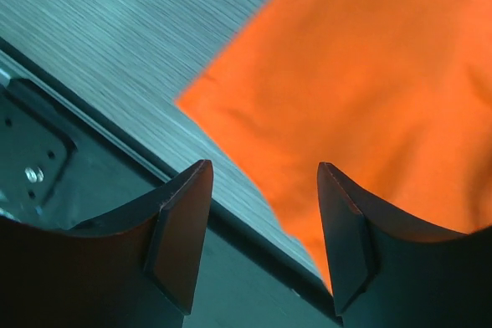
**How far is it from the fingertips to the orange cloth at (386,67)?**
approx. 9.6cm

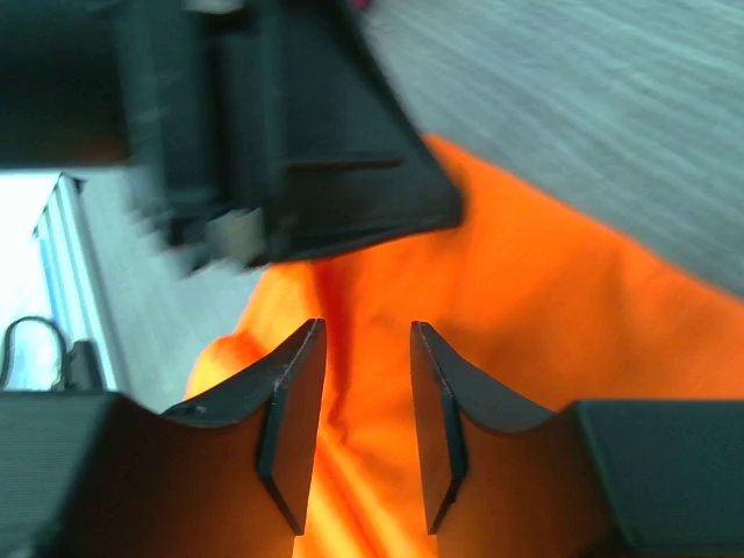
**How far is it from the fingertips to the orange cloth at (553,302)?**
approx. 5.9cm

